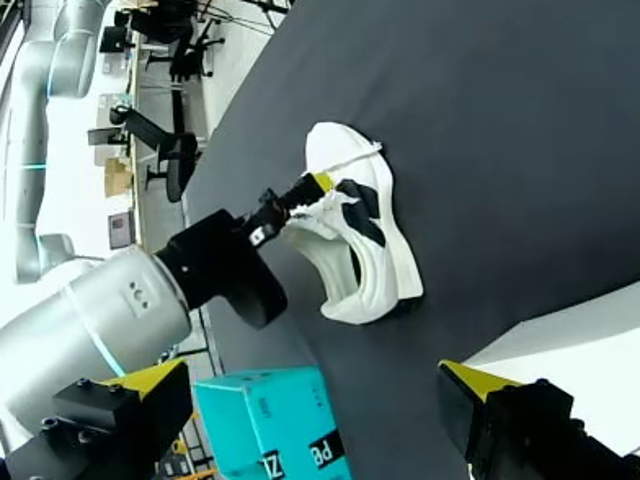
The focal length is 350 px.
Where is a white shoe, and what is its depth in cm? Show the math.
Pixel: (346, 229)
Edge pixels: (285, 239), (391, 210)
Span in the image = sqrt((391 - 285)^2 + (239 - 210)^2) = 110 px
Real span ≈ 14.0 cm
Distance from the camera = focal length * real span / span in the image = 350 * 14.0 / 110 = 44.5 cm
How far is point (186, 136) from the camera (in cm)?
255.7
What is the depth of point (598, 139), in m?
0.227
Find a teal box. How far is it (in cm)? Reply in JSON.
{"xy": [275, 440], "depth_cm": 50.7}
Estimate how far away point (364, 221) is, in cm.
41.3
